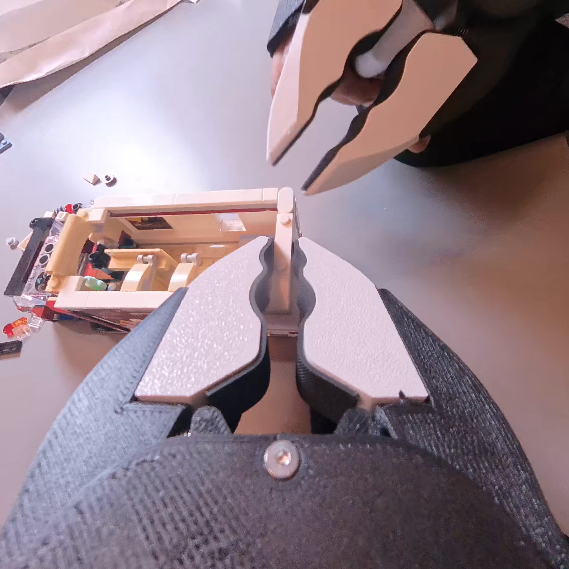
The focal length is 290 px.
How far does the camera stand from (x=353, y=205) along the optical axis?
0.701 feet

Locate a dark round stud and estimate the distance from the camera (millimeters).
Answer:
[111,180], 251 millimeters

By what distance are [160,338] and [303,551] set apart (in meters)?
0.055

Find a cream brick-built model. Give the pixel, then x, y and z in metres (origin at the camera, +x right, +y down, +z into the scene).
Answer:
(148, 252), at (-0.070, -0.018, 0.147)

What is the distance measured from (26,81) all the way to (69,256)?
367 mm

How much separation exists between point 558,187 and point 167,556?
27.7cm

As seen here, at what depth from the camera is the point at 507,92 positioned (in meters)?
0.205

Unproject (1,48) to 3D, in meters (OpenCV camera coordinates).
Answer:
(-0.341, -0.286, 0.323)

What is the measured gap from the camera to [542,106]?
0.648 ft

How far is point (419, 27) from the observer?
0.415 feet

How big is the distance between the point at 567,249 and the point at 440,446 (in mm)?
200

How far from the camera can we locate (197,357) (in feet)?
0.242

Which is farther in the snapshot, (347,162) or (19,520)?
(347,162)

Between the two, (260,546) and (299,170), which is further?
(299,170)

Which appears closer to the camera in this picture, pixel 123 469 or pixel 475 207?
pixel 123 469

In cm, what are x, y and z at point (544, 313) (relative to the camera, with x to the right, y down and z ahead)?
(15.2, 1.6, 17.1)

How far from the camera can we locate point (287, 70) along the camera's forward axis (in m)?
0.111

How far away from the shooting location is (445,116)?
122 mm

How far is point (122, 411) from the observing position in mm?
63
